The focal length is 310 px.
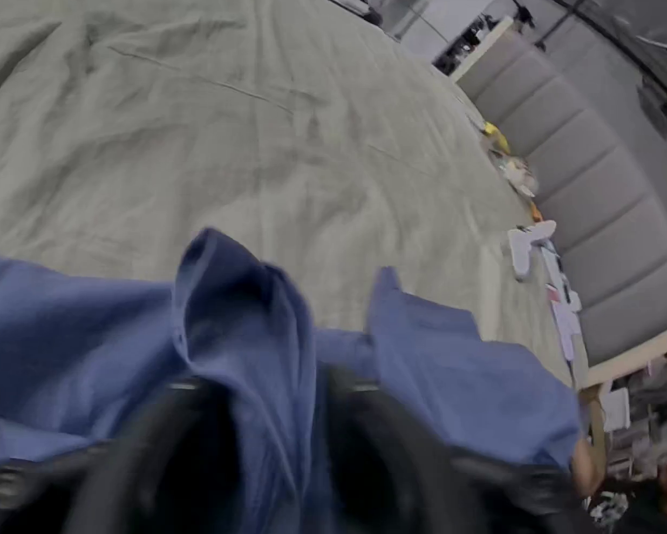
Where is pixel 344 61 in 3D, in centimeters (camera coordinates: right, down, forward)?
(2.9, -32.4, 41.8)

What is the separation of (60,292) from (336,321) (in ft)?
0.487

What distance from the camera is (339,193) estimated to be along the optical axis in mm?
243

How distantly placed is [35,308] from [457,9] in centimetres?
331.1

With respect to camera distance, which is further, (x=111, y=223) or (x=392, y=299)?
(x=392, y=299)

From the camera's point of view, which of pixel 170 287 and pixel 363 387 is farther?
pixel 170 287

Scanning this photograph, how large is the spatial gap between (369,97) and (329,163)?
0.217 m

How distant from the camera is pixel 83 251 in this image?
0.356 ft

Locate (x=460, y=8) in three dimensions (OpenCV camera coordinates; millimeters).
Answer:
(1294, -2261, 2002)

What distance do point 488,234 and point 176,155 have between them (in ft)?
1.377

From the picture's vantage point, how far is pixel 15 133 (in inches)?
3.71

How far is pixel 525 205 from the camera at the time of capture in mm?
717

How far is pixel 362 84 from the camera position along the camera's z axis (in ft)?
1.336

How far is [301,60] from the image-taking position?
0.330 meters

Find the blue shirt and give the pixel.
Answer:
[10, 350]

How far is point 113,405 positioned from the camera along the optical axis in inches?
3.48

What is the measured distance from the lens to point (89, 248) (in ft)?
0.365
